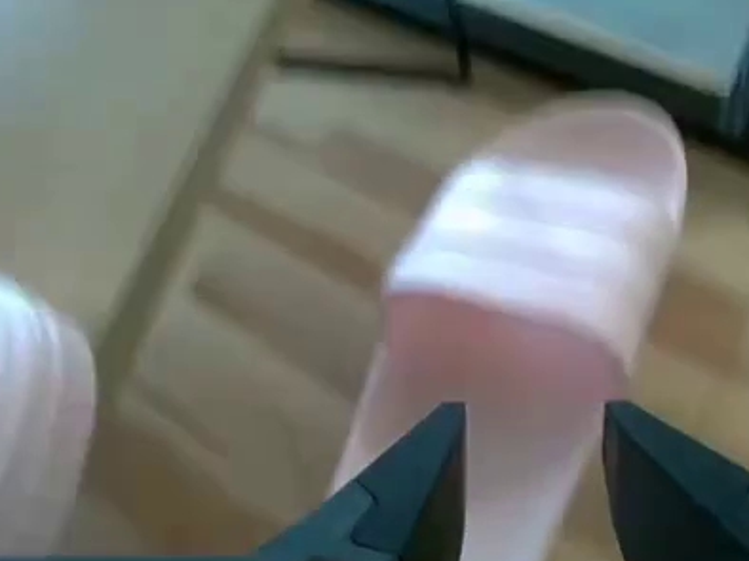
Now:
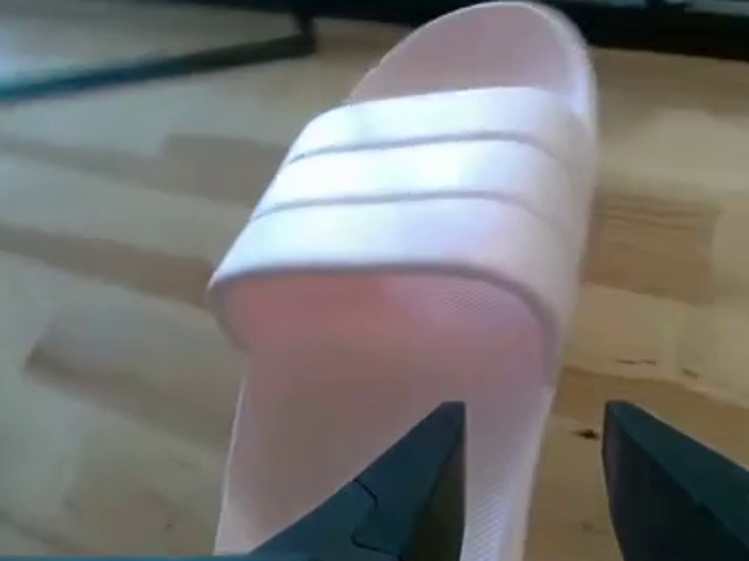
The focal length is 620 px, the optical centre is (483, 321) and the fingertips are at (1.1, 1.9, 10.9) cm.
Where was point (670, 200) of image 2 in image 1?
[720, 292]
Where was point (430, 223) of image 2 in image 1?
[545, 279]
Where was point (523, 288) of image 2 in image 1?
[603, 347]
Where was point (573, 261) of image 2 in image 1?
[643, 331]
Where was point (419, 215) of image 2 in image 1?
[539, 270]
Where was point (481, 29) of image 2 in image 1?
[612, 127]
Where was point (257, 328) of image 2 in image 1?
[407, 324]
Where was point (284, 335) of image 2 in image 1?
[424, 334]
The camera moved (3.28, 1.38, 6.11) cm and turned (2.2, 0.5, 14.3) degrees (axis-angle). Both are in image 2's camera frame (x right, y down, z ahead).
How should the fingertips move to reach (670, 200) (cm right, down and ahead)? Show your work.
Match in image 1: (720, 292)
Lens distortion: small
With the camera's turn undone = (720, 292) rotated by (-2.2, -0.5, -14.3) degrees = (702, 259)
Shift in y = 259 - 200 = 59 px
Pixels from centre = 259 - 321 = -62 px
Depth = (focal length · move down - pixels from centre · move ahead) / shift = (620 · 1.38 - (-62) · 6.11) / 59 = (855.6 - (-378.82)) / 59 = 1234.42 / 59 = 20.9 cm
Right of the camera = (x - centre x) · depth / focal length = (670 - 483) · 20.9 / 620 = 6.3 cm
Down from the camera = (y - centre y) · depth / focal length = (200 - 321) · 20.9 / 620 = -4.1 cm
Offset = (right, down, depth) - fingertips = (6.3, -4.1, 20.9) - (1.1, 1.9, 10.9) = (5.2, -6.0, 10.0) cm
Between the fingers? no
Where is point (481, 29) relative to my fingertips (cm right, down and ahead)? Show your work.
Match in image 1: (612, 127)
Lens distortion: small
With the camera's turn undone = (612, 127) rotated by (-2.2, -0.5, -14.3) degrees = (557, 128)
Shift in y = 128 - 29 = 99 px
Pixels from centre = 128 - 321 = -193 px
Depth = (focal length · move down - pixels from centre · move ahead) / shift = (620 · 1.38 - (-193) · 6.11) / 99 = (855.6 - (-1179.23)) / 99 = 2034.83 / 99 = 20.6 cm
Right of the camera = (x - centre x) · depth / focal length = (481 - 483) · 20.6 / 620 = -0.1 cm
Down from the camera = (y - centre y) · depth / focal length = (29 - 321) · 20.6 / 620 = -9.7 cm
Offset = (right, down, depth) - fingertips = (-0.1, -9.7, 20.6) - (1.1, 1.9, 10.9) = (-1.2, -11.6, 9.7) cm
Between the fingers? no
